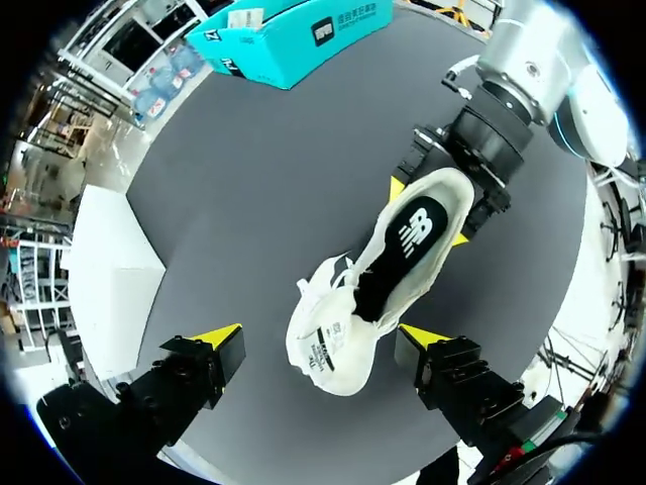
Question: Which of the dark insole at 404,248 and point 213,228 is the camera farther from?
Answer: Point 213,228

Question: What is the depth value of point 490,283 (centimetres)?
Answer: ~24.3cm

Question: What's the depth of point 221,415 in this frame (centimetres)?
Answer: ~30.2cm

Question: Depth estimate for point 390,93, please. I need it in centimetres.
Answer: ~28.5cm

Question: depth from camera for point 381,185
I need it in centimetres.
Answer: ~28.0cm

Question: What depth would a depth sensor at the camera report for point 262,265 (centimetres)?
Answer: ~30.2cm

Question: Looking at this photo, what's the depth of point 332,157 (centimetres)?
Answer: ~29.4cm

